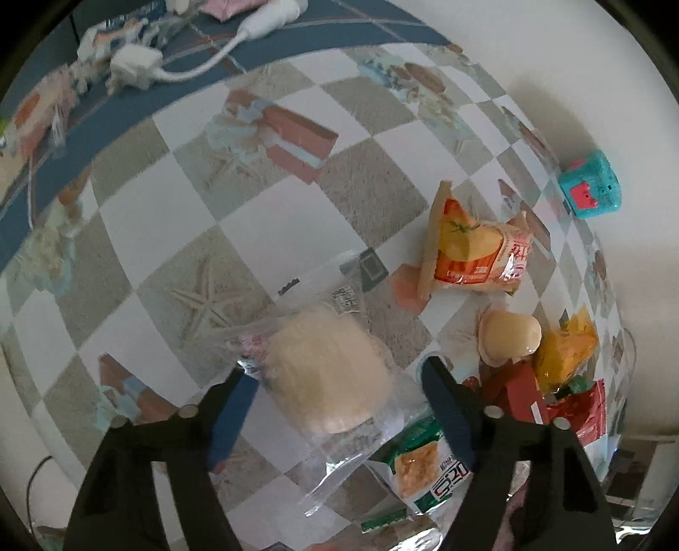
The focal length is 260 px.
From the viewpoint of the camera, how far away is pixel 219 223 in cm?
13.0

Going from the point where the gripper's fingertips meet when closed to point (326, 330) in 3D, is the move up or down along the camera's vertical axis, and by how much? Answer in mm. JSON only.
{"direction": "up", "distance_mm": 19}

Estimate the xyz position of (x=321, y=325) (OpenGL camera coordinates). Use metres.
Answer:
(-0.007, -0.014, -0.105)

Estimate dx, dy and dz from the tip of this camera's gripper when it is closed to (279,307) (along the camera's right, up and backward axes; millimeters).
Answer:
(-31, 26, -3)

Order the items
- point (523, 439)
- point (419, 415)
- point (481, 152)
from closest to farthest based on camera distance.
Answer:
point (523, 439), point (419, 415), point (481, 152)

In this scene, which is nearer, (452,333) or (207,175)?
(207,175)

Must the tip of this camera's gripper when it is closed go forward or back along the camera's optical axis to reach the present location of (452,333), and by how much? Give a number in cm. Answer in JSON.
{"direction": "forward", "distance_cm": 2.9}

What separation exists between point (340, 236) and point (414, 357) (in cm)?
8.4

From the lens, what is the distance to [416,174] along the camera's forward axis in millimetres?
170

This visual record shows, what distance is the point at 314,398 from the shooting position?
94mm

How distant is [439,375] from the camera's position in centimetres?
9.0

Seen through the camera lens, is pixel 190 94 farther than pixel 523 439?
Yes

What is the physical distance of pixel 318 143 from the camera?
15.2 centimetres

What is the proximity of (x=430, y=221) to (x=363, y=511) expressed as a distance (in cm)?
19.1

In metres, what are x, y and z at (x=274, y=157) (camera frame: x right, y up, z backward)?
(-0.040, 0.083, -0.143)

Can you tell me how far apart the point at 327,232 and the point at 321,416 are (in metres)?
0.098

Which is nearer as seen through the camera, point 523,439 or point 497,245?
point 523,439

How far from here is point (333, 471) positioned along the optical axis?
125 millimetres

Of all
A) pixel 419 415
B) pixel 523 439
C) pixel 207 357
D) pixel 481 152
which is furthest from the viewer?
pixel 481 152

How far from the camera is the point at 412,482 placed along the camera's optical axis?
0.368 feet

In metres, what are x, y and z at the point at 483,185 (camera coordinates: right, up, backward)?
(0.127, 0.093, -0.190)

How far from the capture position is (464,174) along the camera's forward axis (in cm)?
18.4

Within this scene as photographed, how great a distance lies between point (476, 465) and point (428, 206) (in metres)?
0.159

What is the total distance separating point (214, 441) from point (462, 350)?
6.14 inches

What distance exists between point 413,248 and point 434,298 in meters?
0.035

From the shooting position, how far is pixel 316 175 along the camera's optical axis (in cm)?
14.9

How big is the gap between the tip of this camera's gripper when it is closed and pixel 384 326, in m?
0.034
